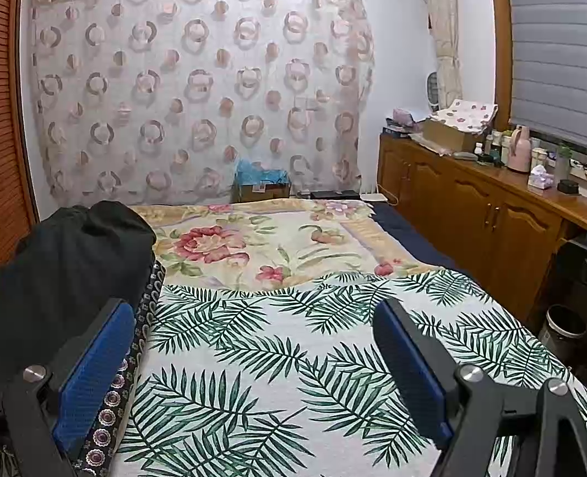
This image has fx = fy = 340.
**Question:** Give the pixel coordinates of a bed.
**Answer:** <261, 397>

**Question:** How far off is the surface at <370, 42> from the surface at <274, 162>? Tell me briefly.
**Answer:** Somewhere around 1.07 m.

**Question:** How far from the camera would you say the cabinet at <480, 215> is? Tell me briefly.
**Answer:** It's about 1.51 m away.

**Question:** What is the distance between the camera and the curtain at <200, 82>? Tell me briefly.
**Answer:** 1.85 m, roughly.

